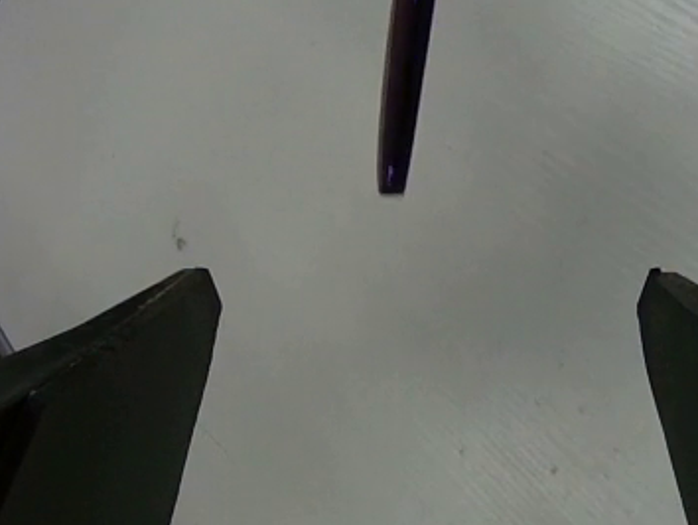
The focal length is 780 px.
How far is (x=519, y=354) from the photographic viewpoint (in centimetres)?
30.5

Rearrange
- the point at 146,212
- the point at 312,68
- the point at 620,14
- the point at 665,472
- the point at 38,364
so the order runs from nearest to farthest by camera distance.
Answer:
the point at 38,364 < the point at 665,472 < the point at 620,14 < the point at 312,68 < the point at 146,212

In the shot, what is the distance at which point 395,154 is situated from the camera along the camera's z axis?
0.188m

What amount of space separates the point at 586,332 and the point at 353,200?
0.125 meters

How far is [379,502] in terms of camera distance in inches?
13.32

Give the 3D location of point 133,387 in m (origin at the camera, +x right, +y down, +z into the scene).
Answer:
(-0.030, 0.017, 0.115)

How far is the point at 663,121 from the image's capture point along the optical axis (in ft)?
0.906

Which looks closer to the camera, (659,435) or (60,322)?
(659,435)

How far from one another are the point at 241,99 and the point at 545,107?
174mm

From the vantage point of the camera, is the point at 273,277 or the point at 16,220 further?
the point at 16,220

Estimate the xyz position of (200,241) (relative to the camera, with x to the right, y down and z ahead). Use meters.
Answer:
(-0.078, -0.012, 0.420)

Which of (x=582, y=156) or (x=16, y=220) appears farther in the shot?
(x=16, y=220)

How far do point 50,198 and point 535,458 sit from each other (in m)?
0.352

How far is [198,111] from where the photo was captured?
0.432 m

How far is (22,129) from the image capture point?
0.535m

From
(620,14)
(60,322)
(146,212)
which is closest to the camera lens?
(620,14)

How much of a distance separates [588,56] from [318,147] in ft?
0.455

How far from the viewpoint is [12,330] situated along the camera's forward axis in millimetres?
515

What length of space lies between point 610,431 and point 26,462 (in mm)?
236

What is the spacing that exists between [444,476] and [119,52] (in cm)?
32.3

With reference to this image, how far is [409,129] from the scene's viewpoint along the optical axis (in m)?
0.187

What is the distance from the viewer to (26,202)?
523 millimetres

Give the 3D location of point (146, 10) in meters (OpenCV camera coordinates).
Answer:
(-0.122, -0.152, 0.469)
